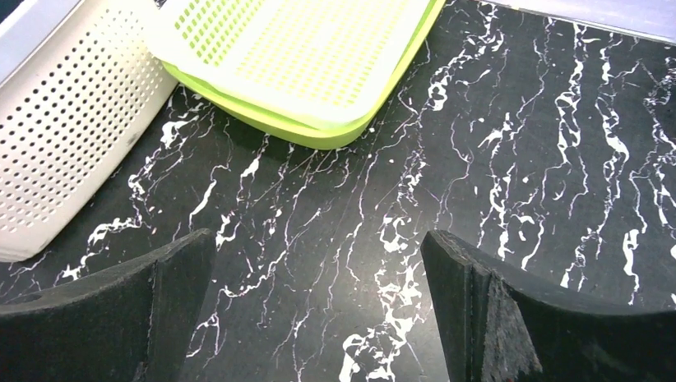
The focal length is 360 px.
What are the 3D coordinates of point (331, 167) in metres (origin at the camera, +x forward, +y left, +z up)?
(0.430, 0.007, 0.029)

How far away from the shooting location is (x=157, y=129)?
46.5cm

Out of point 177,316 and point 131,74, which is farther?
point 131,74

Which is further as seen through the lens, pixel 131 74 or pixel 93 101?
pixel 131 74

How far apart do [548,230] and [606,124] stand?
0.162 m

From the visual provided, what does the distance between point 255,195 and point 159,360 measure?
0.329 meters

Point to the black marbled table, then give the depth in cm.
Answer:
(318, 324), 36.5 cm

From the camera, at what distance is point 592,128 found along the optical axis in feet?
1.407

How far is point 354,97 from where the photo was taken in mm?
452

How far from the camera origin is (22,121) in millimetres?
315

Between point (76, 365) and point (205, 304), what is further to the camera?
point (205, 304)

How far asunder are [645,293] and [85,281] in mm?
469

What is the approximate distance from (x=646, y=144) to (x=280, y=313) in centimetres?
46.4

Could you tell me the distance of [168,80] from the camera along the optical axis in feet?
1.498

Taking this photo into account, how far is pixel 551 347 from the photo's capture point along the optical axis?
0.210ft

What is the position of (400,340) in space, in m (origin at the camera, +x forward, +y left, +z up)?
(0.355, -0.063, -0.150)

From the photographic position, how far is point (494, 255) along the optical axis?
0.381 metres

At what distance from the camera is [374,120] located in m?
0.451
